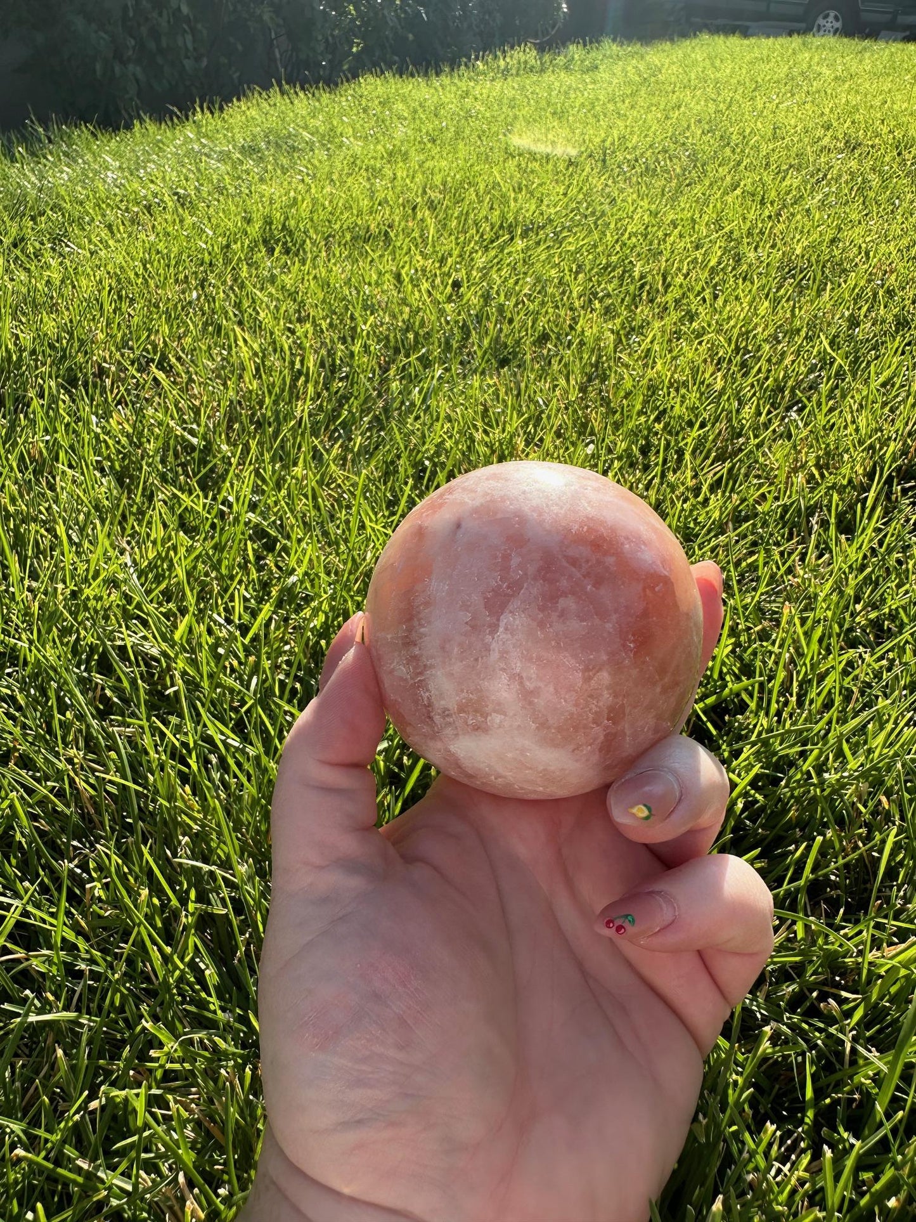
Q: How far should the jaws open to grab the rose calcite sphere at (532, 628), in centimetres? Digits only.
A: 6.8
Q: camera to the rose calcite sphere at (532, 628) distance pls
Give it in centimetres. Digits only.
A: 25.8
